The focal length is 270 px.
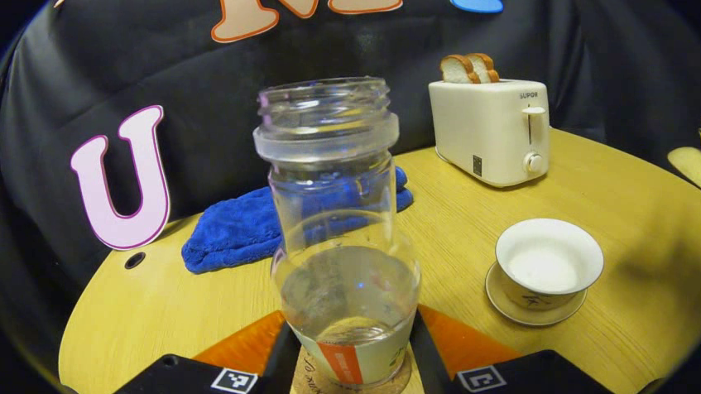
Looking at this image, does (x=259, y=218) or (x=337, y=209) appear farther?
(x=259, y=218)

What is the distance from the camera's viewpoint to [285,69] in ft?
1.321

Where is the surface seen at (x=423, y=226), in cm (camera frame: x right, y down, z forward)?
(8.4, 3.9, 29.7)

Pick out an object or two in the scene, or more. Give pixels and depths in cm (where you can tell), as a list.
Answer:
- toaster (492, 129): 29.1 cm
- blue towel (240, 242): 31.5 cm
- cork coaster (351, 393): 12.2 cm
- table (621, 166)

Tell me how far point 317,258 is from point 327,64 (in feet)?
1.445

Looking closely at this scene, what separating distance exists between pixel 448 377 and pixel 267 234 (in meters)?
0.295

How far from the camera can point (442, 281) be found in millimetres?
212

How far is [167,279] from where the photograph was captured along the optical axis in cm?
30.3

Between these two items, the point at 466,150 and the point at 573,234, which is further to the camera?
the point at 466,150

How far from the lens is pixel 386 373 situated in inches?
4.52

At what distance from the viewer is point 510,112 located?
10.63 inches

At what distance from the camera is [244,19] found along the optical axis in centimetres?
32.6

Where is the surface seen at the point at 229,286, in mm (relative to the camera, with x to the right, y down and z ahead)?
(-141, 119, 271)

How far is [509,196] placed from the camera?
312 millimetres

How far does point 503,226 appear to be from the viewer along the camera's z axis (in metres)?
0.260

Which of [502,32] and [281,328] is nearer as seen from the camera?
[281,328]

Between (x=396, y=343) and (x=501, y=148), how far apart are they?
299 millimetres

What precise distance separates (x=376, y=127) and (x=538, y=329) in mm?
198
